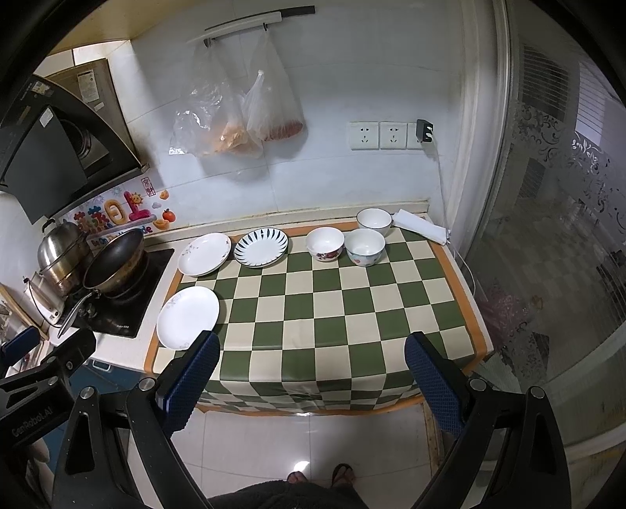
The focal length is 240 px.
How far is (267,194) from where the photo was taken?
0.799 m

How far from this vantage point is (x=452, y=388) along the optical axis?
0.218 feet

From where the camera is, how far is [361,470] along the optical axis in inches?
32.88

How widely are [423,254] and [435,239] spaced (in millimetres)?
76

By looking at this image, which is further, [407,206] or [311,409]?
[407,206]

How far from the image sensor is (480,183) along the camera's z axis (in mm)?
561

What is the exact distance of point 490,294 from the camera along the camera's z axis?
677mm

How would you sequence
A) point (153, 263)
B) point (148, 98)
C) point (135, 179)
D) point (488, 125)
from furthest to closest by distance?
point (153, 263) > point (135, 179) > point (148, 98) > point (488, 125)

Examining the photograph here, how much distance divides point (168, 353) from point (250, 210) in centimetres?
55.6

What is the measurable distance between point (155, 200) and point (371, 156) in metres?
0.806

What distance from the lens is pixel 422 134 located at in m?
0.580

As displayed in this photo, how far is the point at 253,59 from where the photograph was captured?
0.434m

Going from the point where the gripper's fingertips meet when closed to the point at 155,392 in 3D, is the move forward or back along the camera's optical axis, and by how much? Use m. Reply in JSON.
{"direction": "back", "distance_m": 0.064}

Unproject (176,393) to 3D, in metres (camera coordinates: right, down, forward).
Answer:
(-0.049, 0.046, 0.069)

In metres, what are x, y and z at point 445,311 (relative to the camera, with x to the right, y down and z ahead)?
(0.342, 0.119, 0.546)

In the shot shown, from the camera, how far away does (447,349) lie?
478mm

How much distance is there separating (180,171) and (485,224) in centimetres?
104.0

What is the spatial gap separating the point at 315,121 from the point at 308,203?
0.295 meters

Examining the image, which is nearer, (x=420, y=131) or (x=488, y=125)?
(x=488, y=125)

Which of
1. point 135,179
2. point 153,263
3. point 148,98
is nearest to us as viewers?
point 148,98

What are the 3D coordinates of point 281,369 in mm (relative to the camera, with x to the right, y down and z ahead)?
(-66, 231, 506)

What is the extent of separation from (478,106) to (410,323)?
608mm

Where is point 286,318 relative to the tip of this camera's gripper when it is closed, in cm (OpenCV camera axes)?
(-6.3, 9.8, 46.9)

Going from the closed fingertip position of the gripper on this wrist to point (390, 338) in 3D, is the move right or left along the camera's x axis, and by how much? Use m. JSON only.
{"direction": "right", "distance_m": 0.182}

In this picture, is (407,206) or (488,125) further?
(407,206)

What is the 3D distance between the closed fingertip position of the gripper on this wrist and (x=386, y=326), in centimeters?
46.8

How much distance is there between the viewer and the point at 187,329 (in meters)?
0.601
